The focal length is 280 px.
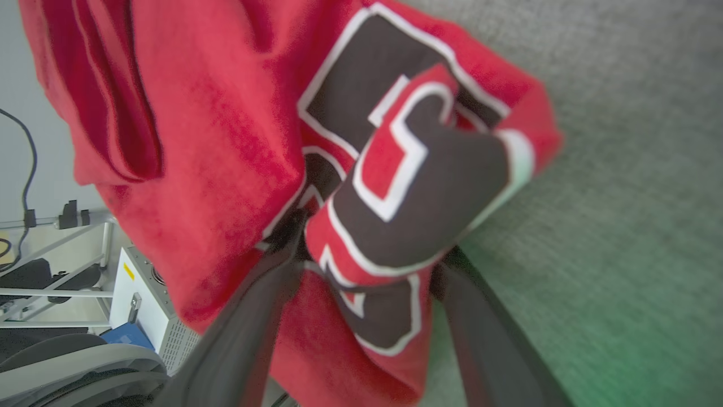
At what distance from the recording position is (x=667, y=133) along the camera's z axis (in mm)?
56

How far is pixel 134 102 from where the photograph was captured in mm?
128

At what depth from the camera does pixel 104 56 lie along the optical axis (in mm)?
127

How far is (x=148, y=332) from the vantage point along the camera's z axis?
0.544m

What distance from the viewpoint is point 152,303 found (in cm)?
51.5

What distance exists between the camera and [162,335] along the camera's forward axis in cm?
50.5

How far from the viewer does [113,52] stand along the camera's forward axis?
124 millimetres

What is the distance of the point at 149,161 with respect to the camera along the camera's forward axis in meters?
0.131

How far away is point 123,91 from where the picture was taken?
129 mm
